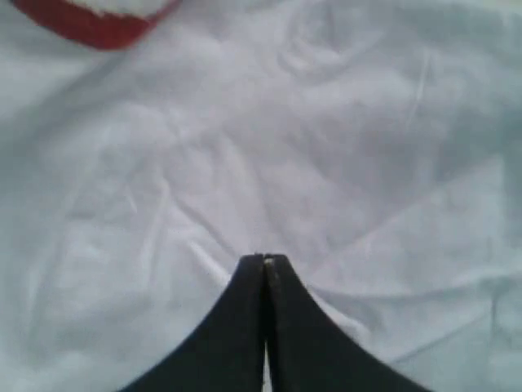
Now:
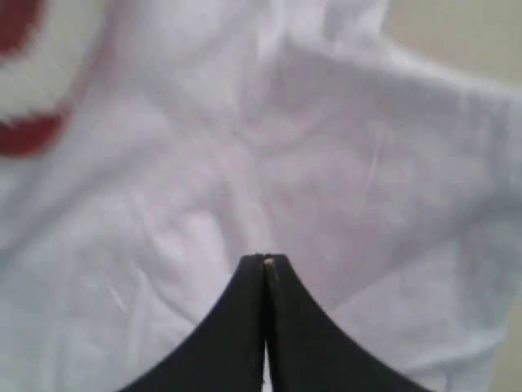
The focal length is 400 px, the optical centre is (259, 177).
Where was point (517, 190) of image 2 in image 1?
out of view
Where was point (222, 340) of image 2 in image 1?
on the gripper
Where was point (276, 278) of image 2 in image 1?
on the gripper
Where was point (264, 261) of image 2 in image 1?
on the gripper
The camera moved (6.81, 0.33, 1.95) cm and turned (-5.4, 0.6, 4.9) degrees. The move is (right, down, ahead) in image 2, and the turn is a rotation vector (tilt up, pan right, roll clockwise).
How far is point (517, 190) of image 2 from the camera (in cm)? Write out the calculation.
Match in image 1: out of view, so can't triangulate
Depth: about 18.8 cm
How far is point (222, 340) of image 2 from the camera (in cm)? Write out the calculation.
Match in image 1: it moves with the camera, so can't triangulate
Depth: about 7.4 cm
